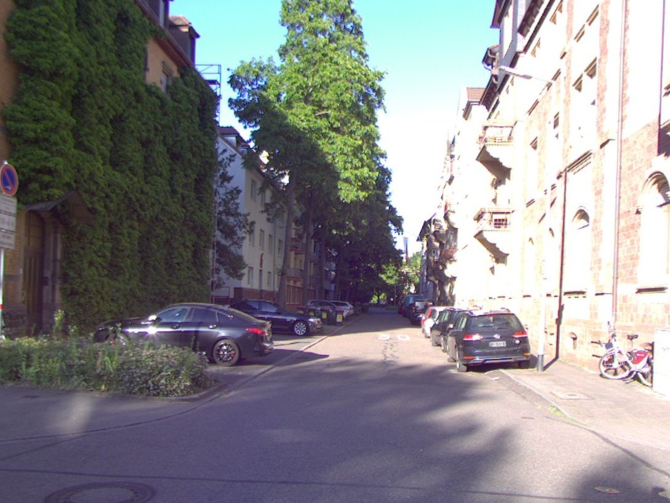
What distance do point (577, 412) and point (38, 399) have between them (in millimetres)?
7563

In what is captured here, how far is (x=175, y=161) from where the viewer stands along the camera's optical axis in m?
26.7

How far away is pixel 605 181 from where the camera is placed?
564 inches

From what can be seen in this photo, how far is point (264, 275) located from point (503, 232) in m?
27.5

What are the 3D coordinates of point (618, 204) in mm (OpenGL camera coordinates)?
(6436, 1003, -13952)

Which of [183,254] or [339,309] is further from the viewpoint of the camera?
[339,309]

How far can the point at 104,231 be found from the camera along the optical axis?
20959 mm

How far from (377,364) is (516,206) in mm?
13453

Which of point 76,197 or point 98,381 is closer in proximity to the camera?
point 98,381

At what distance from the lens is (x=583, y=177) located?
52.5 feet

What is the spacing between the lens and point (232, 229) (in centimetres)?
4012

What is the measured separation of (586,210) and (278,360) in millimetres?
8479

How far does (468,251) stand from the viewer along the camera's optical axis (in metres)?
41.6

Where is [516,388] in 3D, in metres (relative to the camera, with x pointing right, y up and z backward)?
(3.26, -2.38, -10.79)

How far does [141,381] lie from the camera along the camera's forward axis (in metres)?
9.29

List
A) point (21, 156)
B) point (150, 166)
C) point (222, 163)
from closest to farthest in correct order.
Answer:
1. point (21, 156)
2. point (150, 166)
3. point (222, 163)

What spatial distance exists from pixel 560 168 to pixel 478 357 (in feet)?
19.9

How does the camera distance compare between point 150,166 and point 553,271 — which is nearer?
point 553,271

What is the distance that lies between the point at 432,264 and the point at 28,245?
4411 cm

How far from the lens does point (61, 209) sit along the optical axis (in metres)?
17.4

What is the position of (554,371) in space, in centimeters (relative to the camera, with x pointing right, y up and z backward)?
(466, -246, -1279)

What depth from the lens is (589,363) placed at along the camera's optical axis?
1406 cm

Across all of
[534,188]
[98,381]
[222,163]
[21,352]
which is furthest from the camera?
[222,163]
